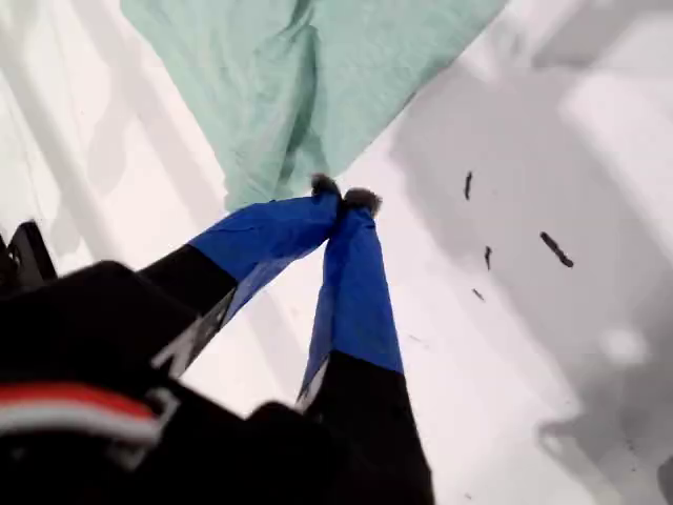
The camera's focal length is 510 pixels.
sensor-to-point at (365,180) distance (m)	0.27
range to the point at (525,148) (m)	0.21
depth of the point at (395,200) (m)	0.26
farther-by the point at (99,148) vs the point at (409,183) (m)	0.20
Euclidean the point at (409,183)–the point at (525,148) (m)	0.06
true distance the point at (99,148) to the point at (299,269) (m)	0.25
